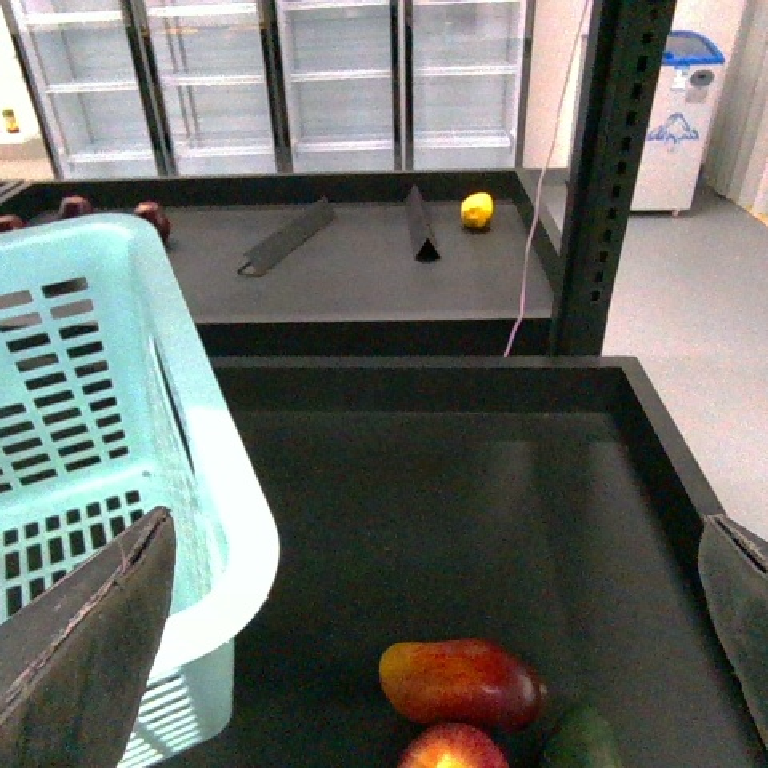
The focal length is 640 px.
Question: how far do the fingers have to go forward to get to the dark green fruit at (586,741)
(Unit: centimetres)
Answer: 17.4

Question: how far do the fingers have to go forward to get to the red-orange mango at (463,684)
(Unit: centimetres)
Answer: 22.0

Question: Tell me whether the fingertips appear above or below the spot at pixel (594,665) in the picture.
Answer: above

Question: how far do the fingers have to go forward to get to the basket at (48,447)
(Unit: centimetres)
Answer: 28.4

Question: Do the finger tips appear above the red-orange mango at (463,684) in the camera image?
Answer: yes

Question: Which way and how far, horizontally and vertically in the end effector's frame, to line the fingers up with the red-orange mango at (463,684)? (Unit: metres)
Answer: 0.049 right, then 0.349 down

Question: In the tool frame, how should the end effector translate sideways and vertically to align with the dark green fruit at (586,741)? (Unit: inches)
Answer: 5.0 right, then 13.6 down

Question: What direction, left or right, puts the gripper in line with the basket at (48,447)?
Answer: left

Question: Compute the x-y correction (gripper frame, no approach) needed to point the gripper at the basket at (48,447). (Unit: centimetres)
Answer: 24.1 left, then 18.3 down

